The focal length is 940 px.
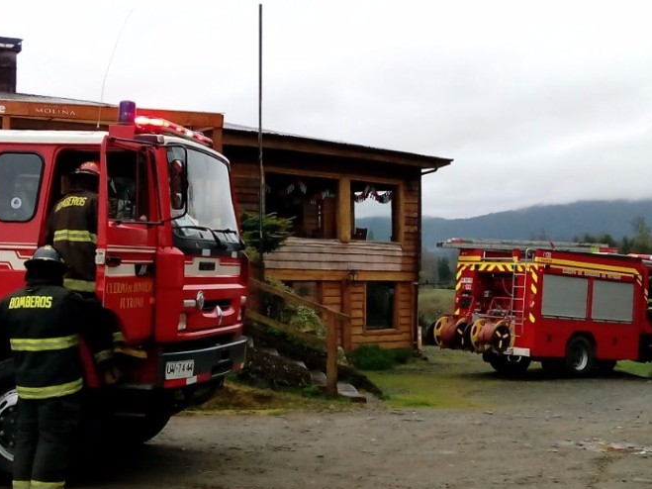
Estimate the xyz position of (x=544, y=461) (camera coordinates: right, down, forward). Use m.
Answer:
(2.07, 2.06, 8.94)

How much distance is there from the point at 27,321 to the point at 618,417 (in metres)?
9.08

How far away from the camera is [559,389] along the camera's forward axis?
17.3 m

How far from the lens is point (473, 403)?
48.5 feet

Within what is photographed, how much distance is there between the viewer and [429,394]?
15.8 meters

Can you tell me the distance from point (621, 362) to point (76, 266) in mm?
23148

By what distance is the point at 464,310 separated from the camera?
783 inches

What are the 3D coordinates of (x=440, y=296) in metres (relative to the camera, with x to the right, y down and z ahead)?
(6.97, 3.16, 57.34)

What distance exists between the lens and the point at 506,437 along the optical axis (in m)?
10.4

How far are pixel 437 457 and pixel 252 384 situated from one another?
13.5 ft

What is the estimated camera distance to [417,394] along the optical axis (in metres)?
15.6

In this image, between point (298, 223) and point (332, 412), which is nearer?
point (332, 412)

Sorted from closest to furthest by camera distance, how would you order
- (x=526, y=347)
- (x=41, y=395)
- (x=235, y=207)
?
1. (x=41, y=395)
2. (x=235, y=207)
3. (x=526, y=347)

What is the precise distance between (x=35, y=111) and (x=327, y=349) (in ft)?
15.9

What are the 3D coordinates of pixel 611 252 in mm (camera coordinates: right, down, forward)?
(6242, 185, 20621)

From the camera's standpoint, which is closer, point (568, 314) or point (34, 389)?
point (34, 389)

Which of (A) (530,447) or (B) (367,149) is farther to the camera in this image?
(B) (367,149)

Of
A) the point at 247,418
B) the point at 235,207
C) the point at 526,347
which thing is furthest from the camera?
the point at 526,347

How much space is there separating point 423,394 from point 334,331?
11.9 ft

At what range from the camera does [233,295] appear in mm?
8192

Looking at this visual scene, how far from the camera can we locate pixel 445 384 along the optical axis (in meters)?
17.7

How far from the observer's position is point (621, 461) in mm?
9096

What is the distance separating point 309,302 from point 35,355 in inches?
261
